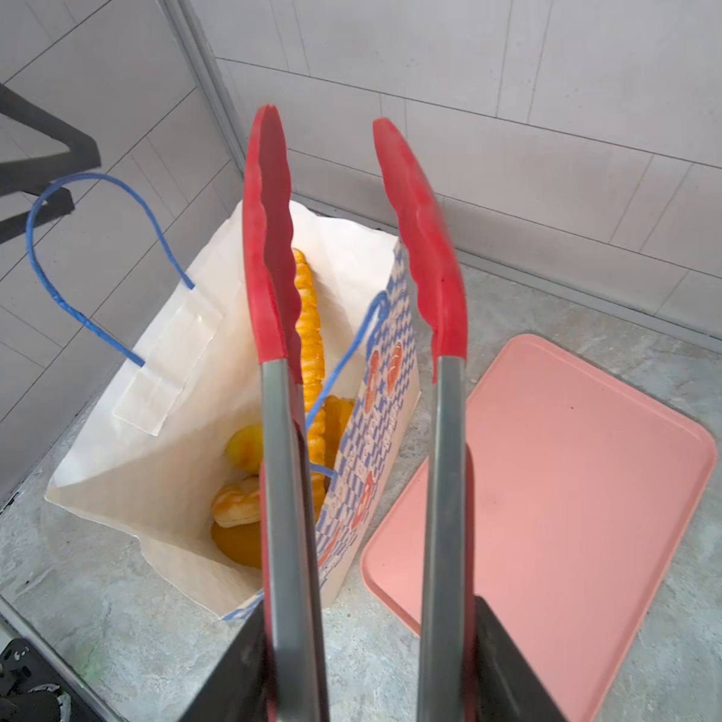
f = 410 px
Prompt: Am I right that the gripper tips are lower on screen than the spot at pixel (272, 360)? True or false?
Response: true

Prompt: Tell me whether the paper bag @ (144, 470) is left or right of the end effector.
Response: left

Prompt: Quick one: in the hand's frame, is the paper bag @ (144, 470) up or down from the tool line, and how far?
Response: 121 mm down

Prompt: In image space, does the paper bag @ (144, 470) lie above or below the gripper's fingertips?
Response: above

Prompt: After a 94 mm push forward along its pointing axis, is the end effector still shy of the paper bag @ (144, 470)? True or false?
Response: true

